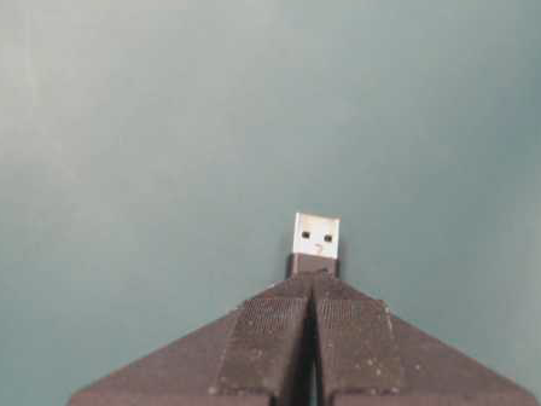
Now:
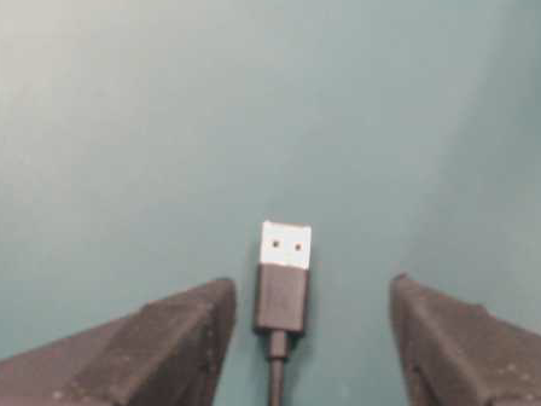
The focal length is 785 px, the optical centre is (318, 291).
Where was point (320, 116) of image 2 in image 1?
[348, 112]
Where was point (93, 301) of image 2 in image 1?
[129, 290]
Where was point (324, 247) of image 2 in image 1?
[355, 238]
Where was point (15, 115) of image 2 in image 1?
[52, 110]
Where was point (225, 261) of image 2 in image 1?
[257, 252]
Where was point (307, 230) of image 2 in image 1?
[336, 222]
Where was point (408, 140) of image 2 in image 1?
[435, 135]
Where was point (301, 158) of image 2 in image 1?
[330, 153]
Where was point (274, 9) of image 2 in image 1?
[303, 8]
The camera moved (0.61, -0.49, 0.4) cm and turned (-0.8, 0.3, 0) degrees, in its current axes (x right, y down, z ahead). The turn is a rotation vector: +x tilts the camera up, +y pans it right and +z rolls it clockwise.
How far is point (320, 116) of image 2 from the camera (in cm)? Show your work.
Match in image 1: (348, 112)
Lens distortion: small
With the camera's turn undone = (348, 112) rotated by (0.8, -0.3, 0) degrees = (344, 100)
Parallax in x = 344 − 320 = 24 px
Pixels from centre = 344 − 318 = 26 px
Depth = (focal length × move right − pixels from centre × move ahead) ÷ parallax = (785 × 0.61 − 26 × 0.4) ÷ 24 = (478.85 − 10.4) ÷ 24 = 468.45 ÷ 24 = 19.5 cm
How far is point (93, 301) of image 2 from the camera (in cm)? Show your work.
Match in image 1: (129, 290)
Lens distortion: small
With the camera's turn undone = (129, 290) rotated by (0.8, -0.3, 0) degrees = (125, 279)
Parallax in x = 125 − 93 = 32 px
Pixels from centre = 125 − 318 = -193 px
Depth = (focal length × move right − pixels from centre × move ahead) ÷ parallax = (785 × 0.61 − (-193) × 0.4) ÷ 32 = (478.85 − (-77.2)) ÷ 32 = 556.05 ÷ 32 = 17.4 cm
